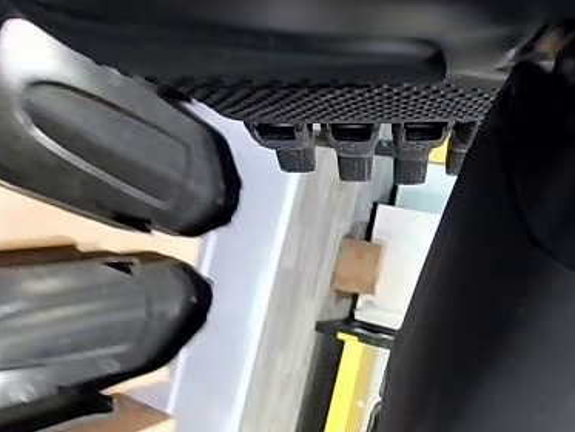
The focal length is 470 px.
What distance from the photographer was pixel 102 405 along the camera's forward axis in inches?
20.17

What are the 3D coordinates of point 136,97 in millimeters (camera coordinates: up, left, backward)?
(106, 131, -461)

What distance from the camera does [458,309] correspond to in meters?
0.065

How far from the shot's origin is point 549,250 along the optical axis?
52mm

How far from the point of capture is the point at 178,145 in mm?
523

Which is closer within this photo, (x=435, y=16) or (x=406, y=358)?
(x=435, y=16)

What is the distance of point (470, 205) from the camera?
62 mm

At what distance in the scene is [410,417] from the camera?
0.076 m

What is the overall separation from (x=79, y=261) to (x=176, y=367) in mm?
246

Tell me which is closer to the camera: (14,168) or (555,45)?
(555,45)

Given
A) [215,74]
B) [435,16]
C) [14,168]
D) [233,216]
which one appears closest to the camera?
[435,16]

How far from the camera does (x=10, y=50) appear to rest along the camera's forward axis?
36.3 centimetres

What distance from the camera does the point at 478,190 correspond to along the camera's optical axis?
6.0 centimetres

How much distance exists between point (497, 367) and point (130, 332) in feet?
1.664

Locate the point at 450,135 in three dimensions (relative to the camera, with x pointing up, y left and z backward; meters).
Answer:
(0.025, -0.050, -0.138)

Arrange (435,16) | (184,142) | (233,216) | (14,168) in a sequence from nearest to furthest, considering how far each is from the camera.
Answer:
1. (435,16)
2. (14,168)
3. (184,142)
4. (233,216)

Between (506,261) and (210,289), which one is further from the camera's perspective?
(210,289)

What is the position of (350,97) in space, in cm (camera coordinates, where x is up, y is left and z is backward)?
(2.3, -1.3, -9.3)

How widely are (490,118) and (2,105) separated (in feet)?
1.253

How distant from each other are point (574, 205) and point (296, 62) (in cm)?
3.9

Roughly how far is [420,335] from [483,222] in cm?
2.4

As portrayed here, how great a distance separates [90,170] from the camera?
1.451 feet

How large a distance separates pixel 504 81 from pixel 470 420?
0.050m
